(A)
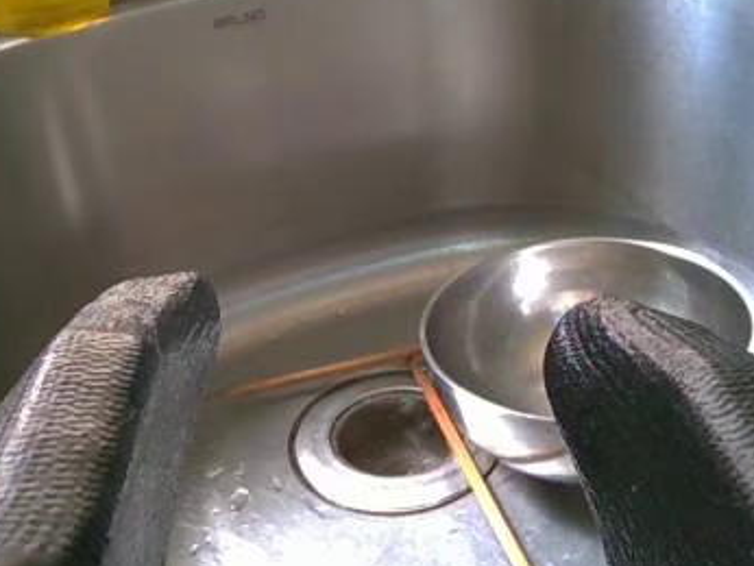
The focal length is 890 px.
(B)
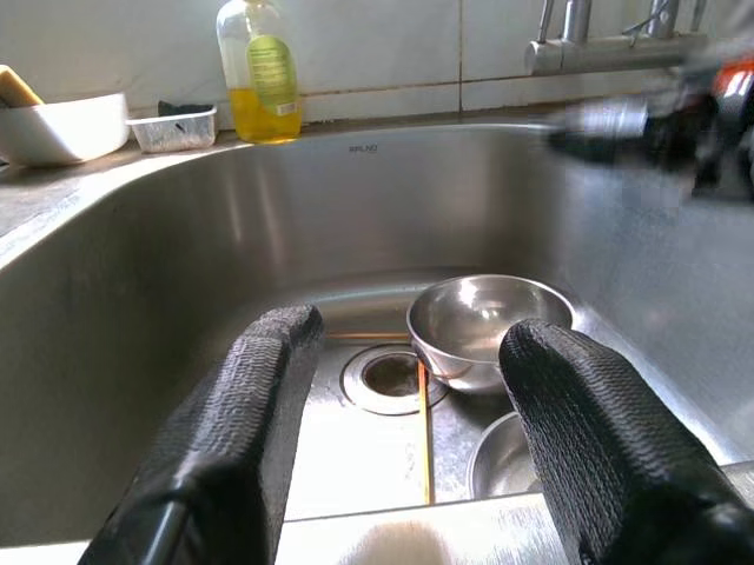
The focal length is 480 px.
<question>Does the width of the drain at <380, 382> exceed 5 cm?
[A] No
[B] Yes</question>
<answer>[B]</answer>
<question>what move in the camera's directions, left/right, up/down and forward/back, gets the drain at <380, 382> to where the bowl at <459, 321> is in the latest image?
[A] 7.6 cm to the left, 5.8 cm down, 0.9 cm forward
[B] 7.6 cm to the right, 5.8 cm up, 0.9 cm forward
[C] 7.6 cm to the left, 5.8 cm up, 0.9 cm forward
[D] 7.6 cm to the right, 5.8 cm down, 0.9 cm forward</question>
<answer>[B]</answer>
